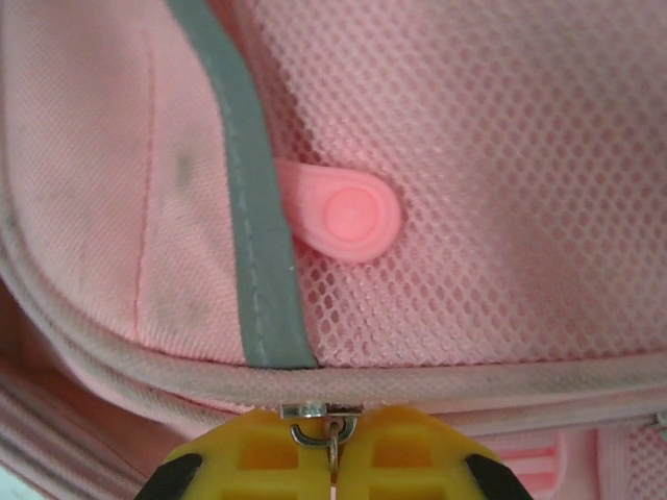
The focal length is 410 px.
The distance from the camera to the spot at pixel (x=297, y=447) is 6.8 centimeters.
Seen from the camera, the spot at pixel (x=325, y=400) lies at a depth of 6.8 centimeters.
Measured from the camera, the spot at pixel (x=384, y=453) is 6.8 centimeters away.
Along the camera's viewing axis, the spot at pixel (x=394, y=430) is 7.1 centimeters out.
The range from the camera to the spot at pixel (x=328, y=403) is 6.9 centimeters.
